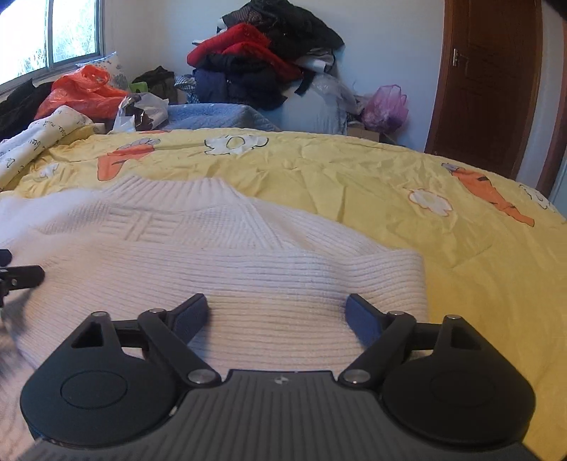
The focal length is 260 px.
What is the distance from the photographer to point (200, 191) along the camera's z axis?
0.851 feet

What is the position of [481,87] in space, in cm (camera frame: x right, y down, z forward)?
(153.3, -114.1, 132.2)

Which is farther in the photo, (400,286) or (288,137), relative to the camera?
(288,137)

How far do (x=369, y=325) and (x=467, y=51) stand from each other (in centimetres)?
223.0

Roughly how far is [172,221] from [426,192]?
0.962 feet

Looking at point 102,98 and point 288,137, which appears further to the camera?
point 102,98

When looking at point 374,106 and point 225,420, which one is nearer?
point 225,420

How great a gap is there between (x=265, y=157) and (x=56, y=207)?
285 millimetres

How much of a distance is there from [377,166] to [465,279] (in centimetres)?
21.6

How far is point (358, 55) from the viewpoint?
157.7cm

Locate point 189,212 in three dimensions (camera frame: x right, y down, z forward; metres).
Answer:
(-0.082, -0.022, 0.230)

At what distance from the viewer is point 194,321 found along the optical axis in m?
0.115

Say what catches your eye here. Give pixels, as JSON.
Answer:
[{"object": "window", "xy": [49, 35]}]

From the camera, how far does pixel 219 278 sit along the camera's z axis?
166 millimetres

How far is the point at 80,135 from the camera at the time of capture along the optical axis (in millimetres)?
488

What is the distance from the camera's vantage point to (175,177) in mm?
305

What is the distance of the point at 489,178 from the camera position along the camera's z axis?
1.198ft

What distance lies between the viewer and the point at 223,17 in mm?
1310
